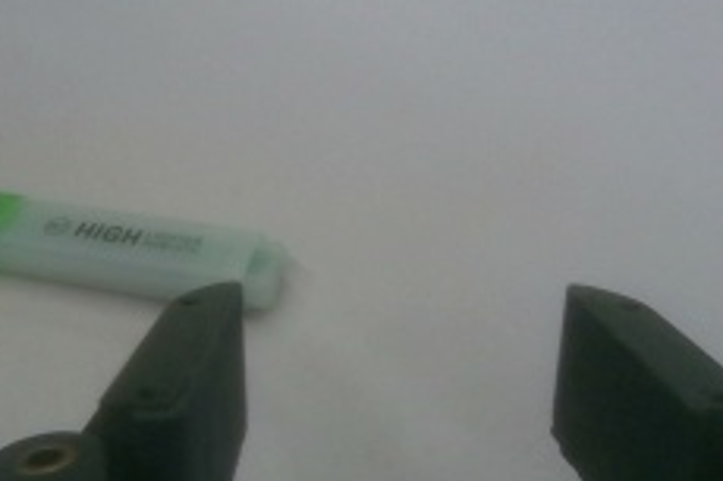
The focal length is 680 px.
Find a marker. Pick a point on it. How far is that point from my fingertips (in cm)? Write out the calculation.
Where the fingertips would meet: at (395, 338), depth ≈ 11.2 cm
Marker: at (139, 256), depth ≈ 18.8 cm
Ahead = object depth - fingertip depth = 18.8 - 11.2 = 7.6 cm
Right of the fingertips ≈ -6.4 cm
Down from the fingertips ≈ -1.7 cm
Total distance = sqrt(ahead^2 + right^2 + down^2) = sqrt(7.6^2 + (-6.4)^2 + (-1.7)^2) = 10.1 cm
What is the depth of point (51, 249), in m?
0.189
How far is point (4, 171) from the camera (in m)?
0.229
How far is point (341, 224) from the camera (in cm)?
21.7
